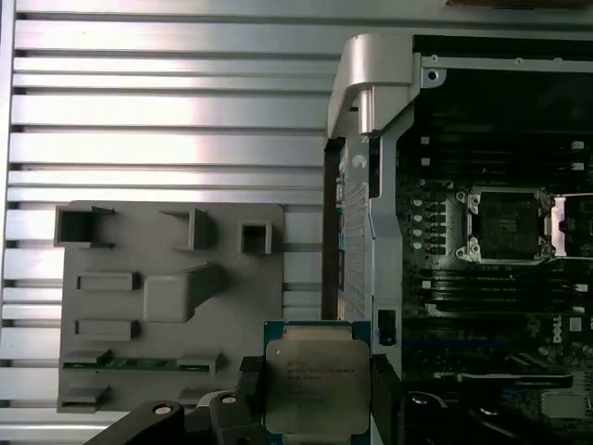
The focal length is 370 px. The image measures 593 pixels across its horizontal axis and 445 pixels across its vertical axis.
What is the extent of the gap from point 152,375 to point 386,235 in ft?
0.934

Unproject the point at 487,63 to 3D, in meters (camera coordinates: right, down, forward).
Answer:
(0.112, -0.095, 0.212)

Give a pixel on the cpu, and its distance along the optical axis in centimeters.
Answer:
[315, 385], 14.8 centimeters

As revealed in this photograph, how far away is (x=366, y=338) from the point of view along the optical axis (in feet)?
0.511

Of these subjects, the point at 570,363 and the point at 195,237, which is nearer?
the point at 195,237

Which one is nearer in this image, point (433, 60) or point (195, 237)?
point (433, 60)

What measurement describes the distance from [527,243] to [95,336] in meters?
0.427

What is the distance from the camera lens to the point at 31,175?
0.376 m

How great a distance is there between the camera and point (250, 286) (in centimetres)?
36.7

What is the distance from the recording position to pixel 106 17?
38.4 centimetres

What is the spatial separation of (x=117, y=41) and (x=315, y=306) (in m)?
0.345

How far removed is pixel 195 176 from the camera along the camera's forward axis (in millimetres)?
378

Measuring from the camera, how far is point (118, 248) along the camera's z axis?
0.366 meters

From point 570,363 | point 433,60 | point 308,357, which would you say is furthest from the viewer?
point 570,363

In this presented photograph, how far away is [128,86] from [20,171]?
141 millimetres

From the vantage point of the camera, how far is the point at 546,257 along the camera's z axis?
0.353m

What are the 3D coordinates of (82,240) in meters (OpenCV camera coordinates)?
(-0.208, 0.014, 0.359)

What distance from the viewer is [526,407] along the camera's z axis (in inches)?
13.58
